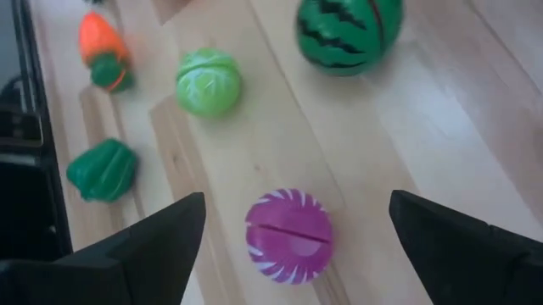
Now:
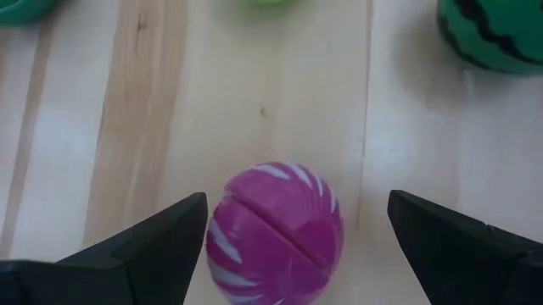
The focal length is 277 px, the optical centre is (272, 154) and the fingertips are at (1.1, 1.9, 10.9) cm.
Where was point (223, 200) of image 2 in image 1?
[246, 228]
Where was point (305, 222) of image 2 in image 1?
[286, 218]
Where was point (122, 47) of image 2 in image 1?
[171, 174]
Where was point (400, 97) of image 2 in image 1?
[328, 111]
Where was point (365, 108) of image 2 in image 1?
[310, 130]
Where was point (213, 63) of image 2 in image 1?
[218, 157]
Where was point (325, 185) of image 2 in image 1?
[295, 192]
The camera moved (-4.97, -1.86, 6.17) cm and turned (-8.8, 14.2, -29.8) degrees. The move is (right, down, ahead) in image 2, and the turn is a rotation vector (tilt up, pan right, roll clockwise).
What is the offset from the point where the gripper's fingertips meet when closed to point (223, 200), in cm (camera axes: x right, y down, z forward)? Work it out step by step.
In image 1: (246, 228)
Lens distortion: small
With the camera's turn undone = (246, 228) rotated by (8.8, -14.2, 29.8) degrees = (153, 147)
Disparity in x = 153 − 223 = -70 px
Pixels from centre = 153 − 272 = -119 px
Depth = (focal length × move right − pixels from centre × move ahead) / disparity = (277 × (-4.97) − (-119) × 6.17) / (-70) = (-1376.69 − (-734.23)) / (-70) = -642.46 / (-70) = 9.2 cm
Right of the camera = (x − centre x) × depth / focal length = (223 − 272) × 9.2 / 277 = -1.6 cm
Down from the camera = (y − centre y) × depth / focal length = (200 − 154) × 9.2 / 277 = 1.5 cm
Offset = (right, down, depth) − fingertips = (-1.6, 1.5, 9.2) − (1.1, 1.9, 10.9) = (-2.7, -0.4, -1.7) cm
Between the fingers? maybe
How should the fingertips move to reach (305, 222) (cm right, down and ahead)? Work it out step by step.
In image 1: (286, 218)
Lens distortion: small
With the camera's turn undone = (286, 218) rotated by (8.8, -14.2, 29.8) degrees = (197, 158)
Disparity in x = 197 − 305 = -108 px
Pixels from centre = 197 − 272 = -75 px
Depth = (focal length × move right − pixels from centre × move ahead) / disparity = (277 × (-4.97) − (-75) × 6.17) / (-108) = (-1376.69 − (-462.75)) / (-108) = -913.94 / (-108) = 8.5 cm
Right of the camera = (x − centre x) × depth / focal length = (305 − 272) × 8.5 / 277 = 1.0 cm
Down from the camera = (y − centre y) × depth / focal length = (222 − 154) × 8.5 / 277 = 2.1 cm
Offset = (right, down, depth) − fingertips = (1.0, 2.1, 8.5) − (1.1, 1.9, 10.9) = (-0.1, 0.2, -2.4) cm
Between the fingers? yes
